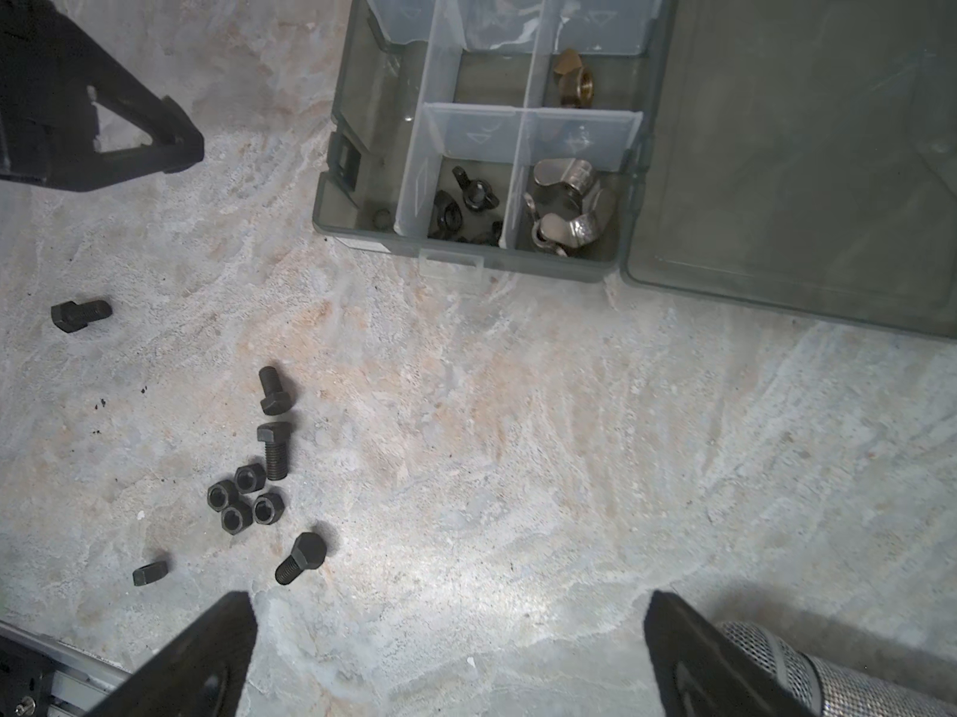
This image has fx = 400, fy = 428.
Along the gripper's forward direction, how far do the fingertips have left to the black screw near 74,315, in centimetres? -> ~29.2 cm
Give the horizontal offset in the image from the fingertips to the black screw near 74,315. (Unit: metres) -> 0.332 m left
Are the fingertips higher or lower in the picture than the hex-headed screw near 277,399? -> lower
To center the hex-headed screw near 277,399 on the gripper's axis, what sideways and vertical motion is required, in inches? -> 5.0 in left, 2.4 in down
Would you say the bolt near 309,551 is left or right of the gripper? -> left
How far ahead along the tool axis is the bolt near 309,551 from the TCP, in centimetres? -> ~15.7 cm
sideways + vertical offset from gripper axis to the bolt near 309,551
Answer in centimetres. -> 10.1 cm left, 15.3 cm down
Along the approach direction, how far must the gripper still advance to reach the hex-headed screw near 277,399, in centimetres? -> ~21.0 cm
